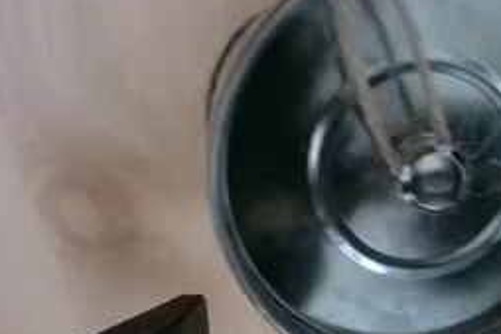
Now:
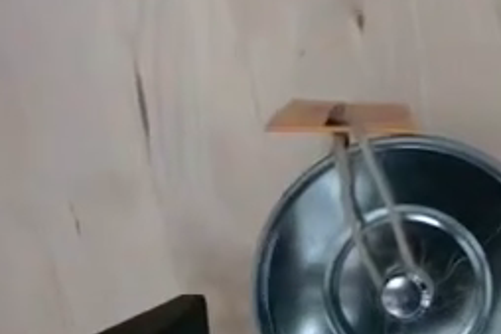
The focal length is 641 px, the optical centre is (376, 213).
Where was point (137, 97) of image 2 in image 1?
out of view
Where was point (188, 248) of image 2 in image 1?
[41, 146]
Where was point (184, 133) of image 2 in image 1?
out of view
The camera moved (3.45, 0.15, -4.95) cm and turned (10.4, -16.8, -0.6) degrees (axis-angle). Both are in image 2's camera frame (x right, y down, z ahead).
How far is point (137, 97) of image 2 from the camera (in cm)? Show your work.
Same point in image 1: out of view, so can't triangulate
Estimated depth ≈ 24.3 cm
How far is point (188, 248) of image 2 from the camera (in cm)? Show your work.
Same point in image 1: (41, 146)
Lens distortion: small
With the camera's turn undone = (41, 146) rotated by (-10.4, 16.8, 0.6) degrees = (255, 262)
Shift in x = 255 - 188 = 67 px
Pixels from centre = 255 - 376 = -121 px
Depth = (focal length × move right - pixels from centre × move ahead) / shift = (641 × 3.45 - (-121) × (-4.95)) / 67 = (2211.45 - 598.95) / 67 = 1612.5 / 67 = 24.1 cm
